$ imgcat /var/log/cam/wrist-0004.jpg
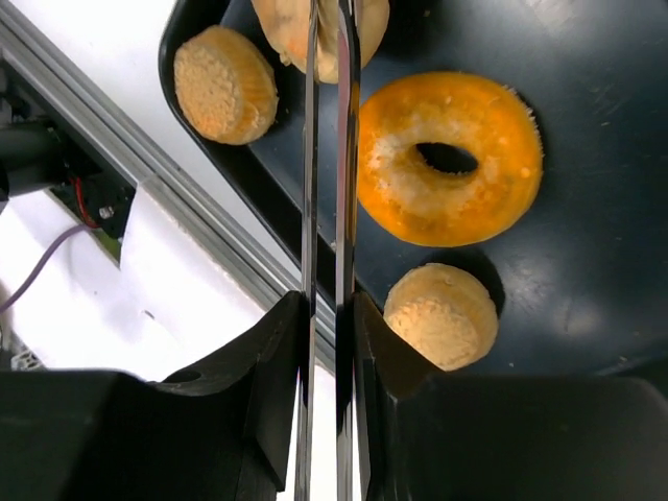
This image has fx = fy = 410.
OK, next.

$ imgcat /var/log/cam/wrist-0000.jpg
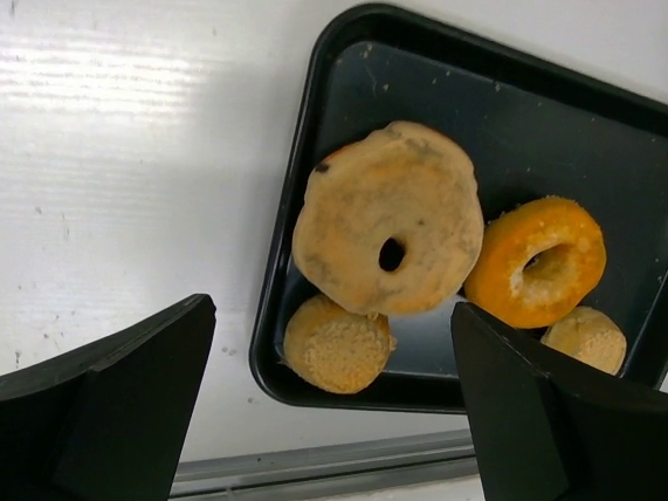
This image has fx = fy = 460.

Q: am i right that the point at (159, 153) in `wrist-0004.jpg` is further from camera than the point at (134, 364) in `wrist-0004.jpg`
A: no
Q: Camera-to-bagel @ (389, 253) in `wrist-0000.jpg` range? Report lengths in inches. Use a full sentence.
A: The camera sees the bagel @ (389, 253) in `wrist-0000.jpg` at a depth of 10.4 inches.
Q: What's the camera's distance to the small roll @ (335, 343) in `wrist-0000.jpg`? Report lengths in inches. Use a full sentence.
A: The depth of the small roll @ (335, 343) in `wrist-0000.jpg` is 10.6 inches.
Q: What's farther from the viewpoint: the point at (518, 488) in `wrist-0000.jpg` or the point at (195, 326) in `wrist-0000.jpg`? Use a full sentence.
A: Seen from the camera, of the point at (518, 488) in `wrist-0000.jpg` and the point at (195, 326) in `wrist-0000.jpg` the further one is the point at (195, 326) in `wrist-0000.jpg`.
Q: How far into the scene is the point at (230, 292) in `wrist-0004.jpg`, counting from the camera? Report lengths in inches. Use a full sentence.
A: The point at (230, 292) in `wrist-0004.jpg` sits 13.8 inches from the camera.
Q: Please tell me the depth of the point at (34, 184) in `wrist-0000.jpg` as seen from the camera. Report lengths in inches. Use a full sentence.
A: Seen from the camera, the point at (34, 184) in `wrist-0000.jpg` lies at a depth of 9.4 inches.
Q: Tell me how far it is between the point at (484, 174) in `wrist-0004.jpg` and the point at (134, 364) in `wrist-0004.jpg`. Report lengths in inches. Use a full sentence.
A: As the crow flies, the point at (484, 174) in `wrist-0004.jpg` to the point at (134, 364) in `wrist-0004.jpg` is 19.3 inches.
